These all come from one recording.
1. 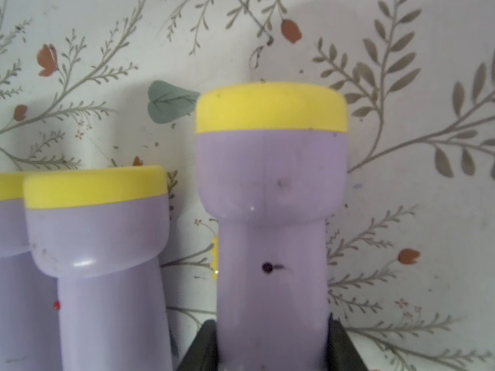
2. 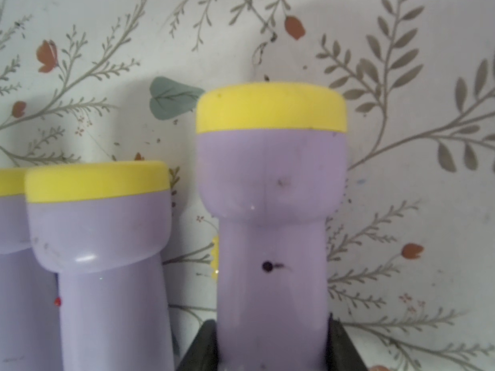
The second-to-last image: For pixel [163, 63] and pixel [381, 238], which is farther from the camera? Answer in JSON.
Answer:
{"value": "pixel [163, 63]"}
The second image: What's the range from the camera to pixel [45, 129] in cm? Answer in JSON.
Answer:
{"value_cm": 15.3}
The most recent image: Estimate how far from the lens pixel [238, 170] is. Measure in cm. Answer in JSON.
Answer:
{"value_cm": 7.0}
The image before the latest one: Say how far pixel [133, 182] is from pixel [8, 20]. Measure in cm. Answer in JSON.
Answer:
{"value_cm": 14.2}
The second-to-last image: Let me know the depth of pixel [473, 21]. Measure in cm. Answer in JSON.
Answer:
{"value_cm": 8.1}
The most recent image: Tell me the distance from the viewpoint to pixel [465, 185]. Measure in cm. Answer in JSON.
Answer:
{"value_cm": 8.5}
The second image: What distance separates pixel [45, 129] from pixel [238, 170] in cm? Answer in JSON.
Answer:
{"value_cm": 13.6}
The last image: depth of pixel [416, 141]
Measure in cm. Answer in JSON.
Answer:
{"value_cm": 9.0}
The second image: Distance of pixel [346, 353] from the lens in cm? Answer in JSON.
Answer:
{"value_cm": 7.4}
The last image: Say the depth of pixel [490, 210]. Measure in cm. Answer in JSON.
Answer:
{"value_cm": 8.2}
